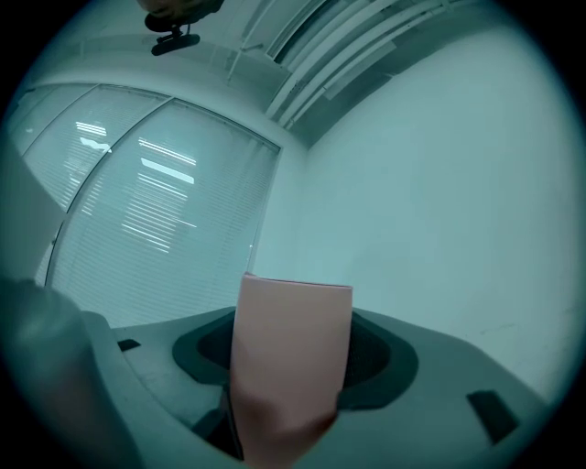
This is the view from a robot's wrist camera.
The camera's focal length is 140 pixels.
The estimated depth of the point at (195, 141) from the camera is 73.3 cm.
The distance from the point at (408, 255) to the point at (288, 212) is 78.7 cm.
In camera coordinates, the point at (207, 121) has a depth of 83.0 cm.
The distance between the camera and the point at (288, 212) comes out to 100.3 cm.
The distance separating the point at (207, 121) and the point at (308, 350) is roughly 144.0 cm.
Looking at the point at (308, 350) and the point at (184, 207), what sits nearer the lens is the point at (308, 350).
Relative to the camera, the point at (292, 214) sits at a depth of 102.1 cm.
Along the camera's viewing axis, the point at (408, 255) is 37.0 cm out.
